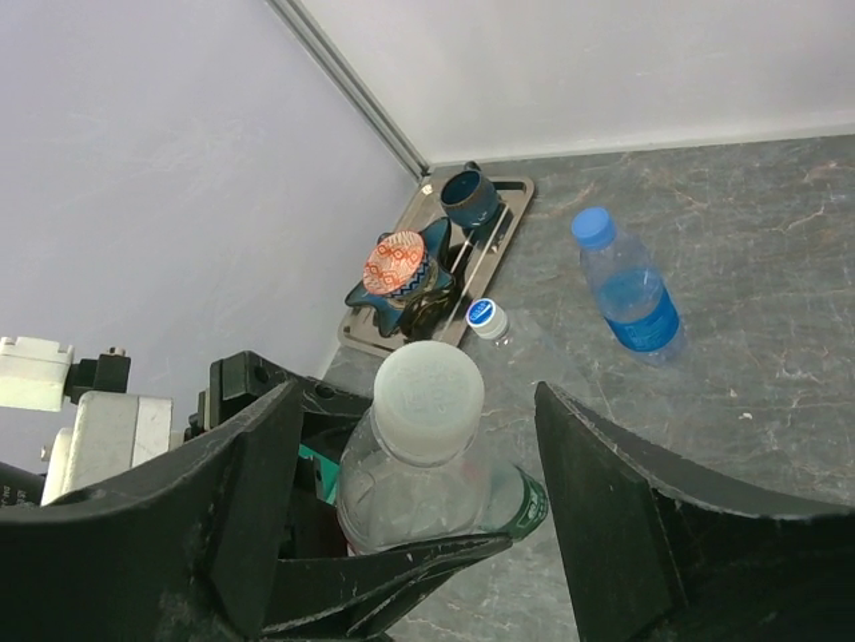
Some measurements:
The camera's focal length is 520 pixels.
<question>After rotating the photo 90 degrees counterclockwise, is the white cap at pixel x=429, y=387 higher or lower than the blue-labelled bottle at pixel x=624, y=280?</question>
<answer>lower</answer>
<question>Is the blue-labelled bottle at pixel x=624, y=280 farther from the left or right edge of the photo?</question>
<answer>left</answer>
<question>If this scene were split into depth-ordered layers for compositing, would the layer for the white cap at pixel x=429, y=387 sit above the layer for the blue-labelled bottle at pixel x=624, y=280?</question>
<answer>yes</answer>
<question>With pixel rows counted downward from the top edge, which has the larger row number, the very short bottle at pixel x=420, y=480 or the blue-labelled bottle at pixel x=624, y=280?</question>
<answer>the very short bottle</answer>
